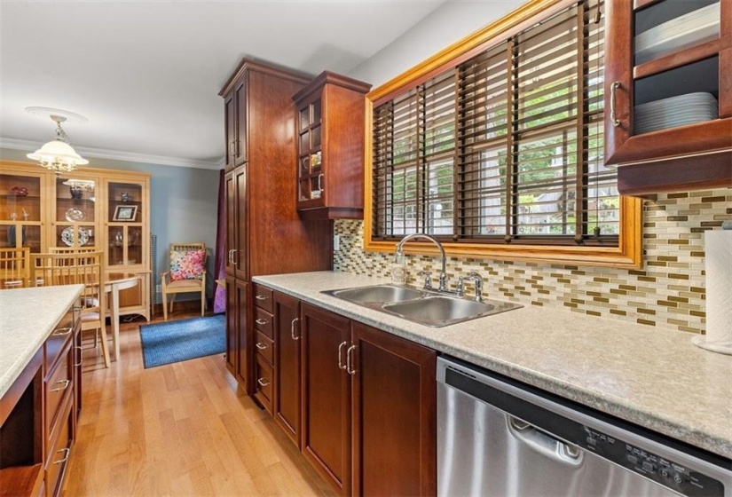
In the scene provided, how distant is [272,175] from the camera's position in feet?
7.83

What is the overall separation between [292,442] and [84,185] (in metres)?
4.43

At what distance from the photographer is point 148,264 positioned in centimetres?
464

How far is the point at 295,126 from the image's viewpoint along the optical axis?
2512 mm

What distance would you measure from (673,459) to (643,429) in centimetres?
5

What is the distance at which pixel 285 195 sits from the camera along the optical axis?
8.02 ft

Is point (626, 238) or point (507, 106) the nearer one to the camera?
point (626, 238)

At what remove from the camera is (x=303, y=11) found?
1.86 meters

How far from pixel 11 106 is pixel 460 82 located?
157 inches

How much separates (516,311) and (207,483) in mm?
1648

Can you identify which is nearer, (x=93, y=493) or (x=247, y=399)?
(x=93, y=493)

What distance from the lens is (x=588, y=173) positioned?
1.26 metres

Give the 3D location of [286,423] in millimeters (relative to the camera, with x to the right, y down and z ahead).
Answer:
(-443, 972, 1872)

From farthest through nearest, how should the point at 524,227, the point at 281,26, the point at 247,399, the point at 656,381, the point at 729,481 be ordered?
the point at 247,399 → the point at 281,26 → the point at 524,227 → the point at 656,381 → the point at 729,481

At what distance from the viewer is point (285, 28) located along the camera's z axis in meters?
2.01

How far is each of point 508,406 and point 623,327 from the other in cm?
60

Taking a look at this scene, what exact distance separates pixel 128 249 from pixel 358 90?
408 centimetres

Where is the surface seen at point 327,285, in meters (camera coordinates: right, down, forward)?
(-0.22, 0.21, 1.94)

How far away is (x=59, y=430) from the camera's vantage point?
146 cm

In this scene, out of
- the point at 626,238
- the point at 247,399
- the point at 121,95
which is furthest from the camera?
the point at 121,95

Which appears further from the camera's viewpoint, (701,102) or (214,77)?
(214,77)

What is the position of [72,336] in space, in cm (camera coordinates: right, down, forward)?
(-156, 47, 179)

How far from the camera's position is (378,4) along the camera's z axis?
1.83m
